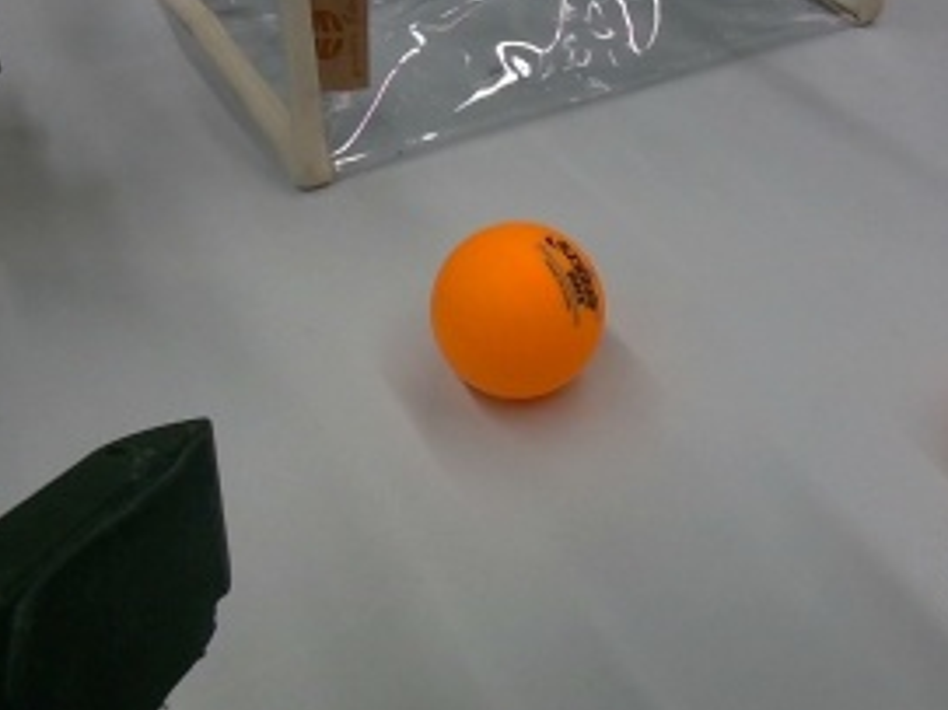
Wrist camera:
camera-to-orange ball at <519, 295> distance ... 15.9 cm
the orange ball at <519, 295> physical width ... 3.8 cm
